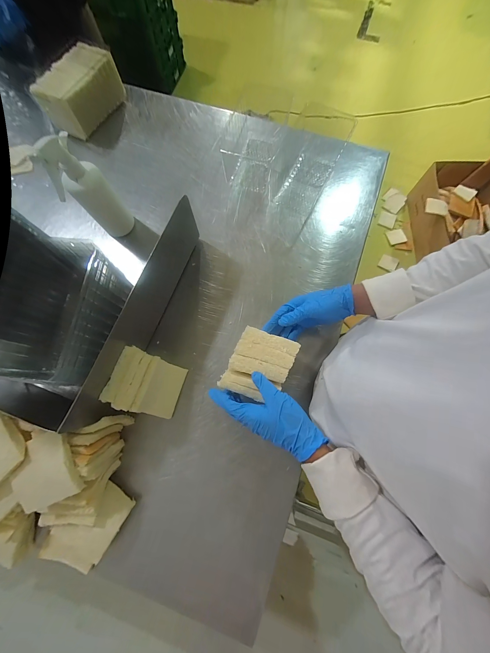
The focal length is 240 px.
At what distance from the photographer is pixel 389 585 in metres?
0.248

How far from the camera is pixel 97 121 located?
624 mm

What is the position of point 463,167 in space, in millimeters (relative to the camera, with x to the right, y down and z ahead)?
(1182, -859, 1319)

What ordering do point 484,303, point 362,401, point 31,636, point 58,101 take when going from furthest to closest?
point 58,101 > point 31,636 > point 362,401 > point 484,303

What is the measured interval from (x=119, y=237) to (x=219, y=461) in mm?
531

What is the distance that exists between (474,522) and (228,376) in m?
0.303

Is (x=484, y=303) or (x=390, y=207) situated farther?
(x=390, y=207)

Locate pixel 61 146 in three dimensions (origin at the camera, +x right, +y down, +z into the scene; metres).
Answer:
(-0.291, -0.286, 0.388)

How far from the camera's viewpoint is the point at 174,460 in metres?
0.456

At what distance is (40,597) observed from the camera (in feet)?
1.522

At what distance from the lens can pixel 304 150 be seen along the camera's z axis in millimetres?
615

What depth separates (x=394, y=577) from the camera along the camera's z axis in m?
0.250

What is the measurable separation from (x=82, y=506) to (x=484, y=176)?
6.897 ft

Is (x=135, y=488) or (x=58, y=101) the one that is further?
(x=58, y=101)

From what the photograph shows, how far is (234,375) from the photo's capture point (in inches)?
15.75

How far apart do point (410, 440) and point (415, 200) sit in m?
1.681

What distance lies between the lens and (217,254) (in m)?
0.546

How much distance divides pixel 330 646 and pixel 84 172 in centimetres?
112.0

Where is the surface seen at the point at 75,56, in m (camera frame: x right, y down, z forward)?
(-0.402, -0.642, 0.580)

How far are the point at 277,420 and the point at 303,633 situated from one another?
25.31 inches

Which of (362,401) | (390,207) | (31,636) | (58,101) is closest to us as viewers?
(362,401)

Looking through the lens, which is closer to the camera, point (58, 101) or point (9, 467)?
point (9, 467)

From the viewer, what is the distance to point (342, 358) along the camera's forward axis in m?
0.391
